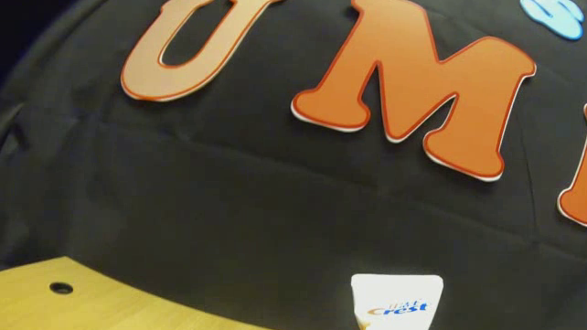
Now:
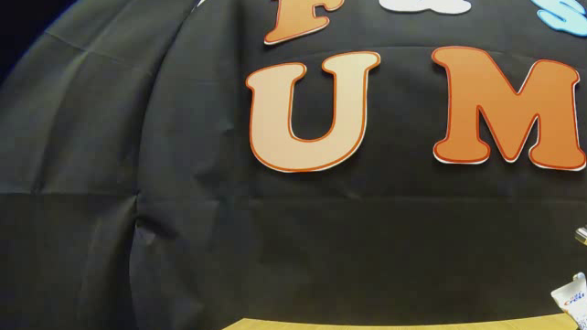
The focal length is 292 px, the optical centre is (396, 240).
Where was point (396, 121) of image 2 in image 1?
[268, 59]
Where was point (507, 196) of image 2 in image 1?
[375, 187]
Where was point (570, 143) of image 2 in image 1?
[489, 143]
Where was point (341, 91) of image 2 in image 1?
[228, 20]
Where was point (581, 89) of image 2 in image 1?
[531, 85]
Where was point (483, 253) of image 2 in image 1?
[314, 251]
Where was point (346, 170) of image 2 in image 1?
[188, 107]
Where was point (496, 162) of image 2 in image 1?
[373, 136]
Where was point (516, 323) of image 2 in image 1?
out of view
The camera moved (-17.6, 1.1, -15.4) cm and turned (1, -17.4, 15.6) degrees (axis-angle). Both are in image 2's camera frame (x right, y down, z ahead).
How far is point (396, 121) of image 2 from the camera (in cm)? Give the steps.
Same point in image 1: (268, 59)
Lens distortion: too large to triangulate
Depth by eye: about 58.7 cm
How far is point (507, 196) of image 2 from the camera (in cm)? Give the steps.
Same point in image 1: (375, 187)
Lens distortion: too large to triangulate
Depth by eye: about 62.1 cm
